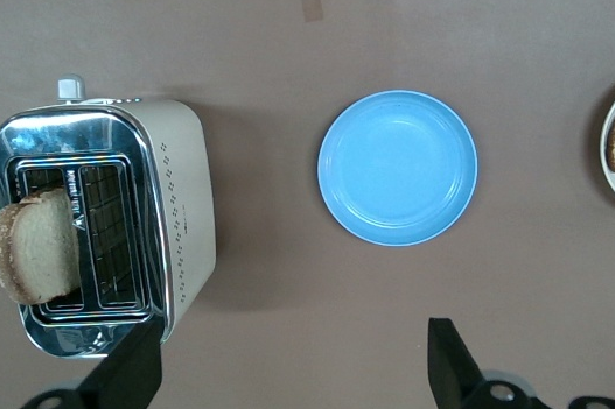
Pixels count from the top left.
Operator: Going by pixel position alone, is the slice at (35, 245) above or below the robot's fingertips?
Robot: above
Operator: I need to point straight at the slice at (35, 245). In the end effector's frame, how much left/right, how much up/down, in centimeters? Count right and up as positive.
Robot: [-24.7, -3.6]
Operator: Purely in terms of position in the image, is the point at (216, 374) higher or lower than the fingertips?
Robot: lower
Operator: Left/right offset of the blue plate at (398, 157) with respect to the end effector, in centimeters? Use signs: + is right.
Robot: +10.2
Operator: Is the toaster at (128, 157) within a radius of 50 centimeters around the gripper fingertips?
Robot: yes
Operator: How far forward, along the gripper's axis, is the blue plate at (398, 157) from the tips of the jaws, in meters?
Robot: 0.417
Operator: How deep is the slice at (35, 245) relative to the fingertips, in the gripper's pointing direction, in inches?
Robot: 9.1
